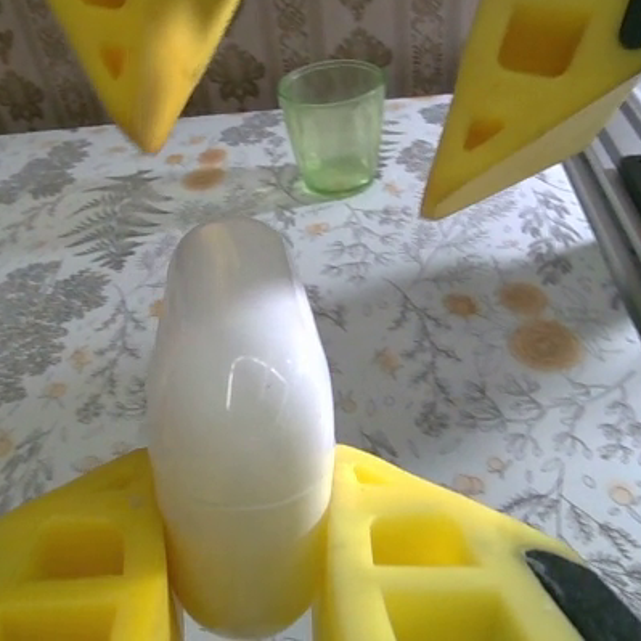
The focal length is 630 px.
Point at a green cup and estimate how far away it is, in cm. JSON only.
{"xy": [331, 126], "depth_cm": 47.1}
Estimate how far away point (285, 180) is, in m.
0.559
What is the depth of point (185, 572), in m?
0.071
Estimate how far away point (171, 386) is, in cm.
6.8
